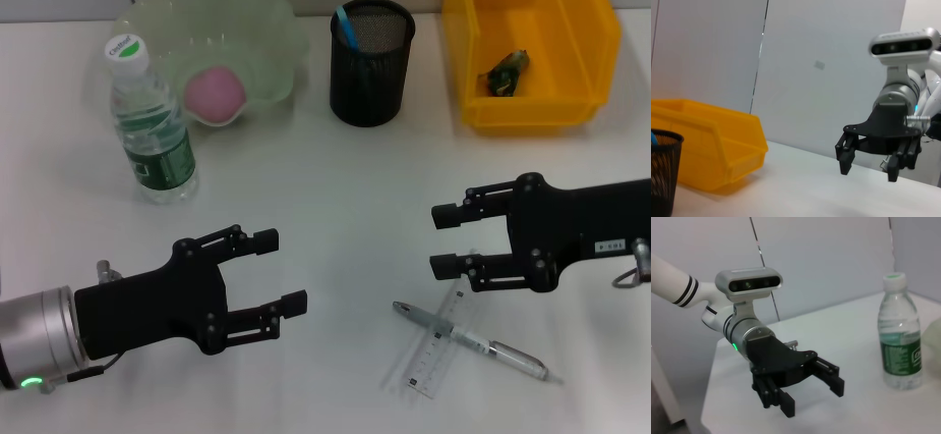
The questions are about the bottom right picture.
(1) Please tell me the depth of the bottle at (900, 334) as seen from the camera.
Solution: 0.400 m
